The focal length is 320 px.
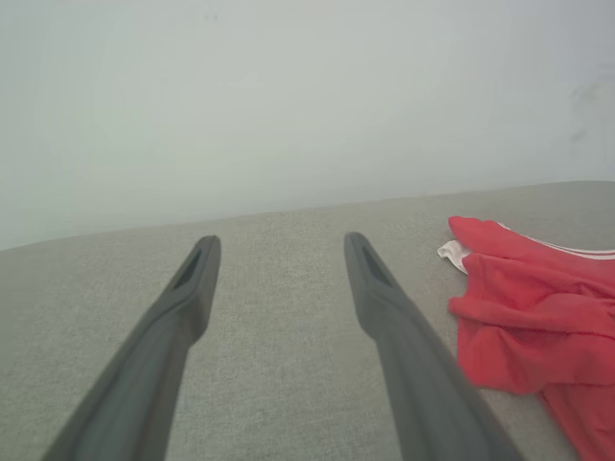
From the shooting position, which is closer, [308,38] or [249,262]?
[249,262]

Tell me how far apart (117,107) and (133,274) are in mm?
311

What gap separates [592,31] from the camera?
1.818 feet

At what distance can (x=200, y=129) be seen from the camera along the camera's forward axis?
52.7cm

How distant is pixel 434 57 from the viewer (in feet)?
1.747

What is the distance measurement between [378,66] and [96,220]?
0.593 m

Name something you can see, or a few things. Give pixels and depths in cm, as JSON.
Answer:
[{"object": "crumpled red jersey shirt", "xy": [562, 300], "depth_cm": 20.4}]

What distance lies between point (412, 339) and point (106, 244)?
0.440m

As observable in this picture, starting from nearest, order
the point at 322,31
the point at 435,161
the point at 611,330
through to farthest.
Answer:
the point at 611,330 → the point at 322,31 → the point at 435,161

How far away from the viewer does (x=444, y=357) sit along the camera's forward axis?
0.064 meters

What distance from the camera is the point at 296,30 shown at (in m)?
0.474

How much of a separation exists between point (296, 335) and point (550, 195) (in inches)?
18.02

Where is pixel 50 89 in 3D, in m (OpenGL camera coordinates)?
(-0.405, 0.221, -0.455)

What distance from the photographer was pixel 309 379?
0.777 ft

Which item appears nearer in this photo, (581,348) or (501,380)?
(581,348)

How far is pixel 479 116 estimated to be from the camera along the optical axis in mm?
607

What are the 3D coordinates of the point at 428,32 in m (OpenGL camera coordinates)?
(0.201, 0.330, -0.510)

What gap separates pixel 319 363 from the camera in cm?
24.6
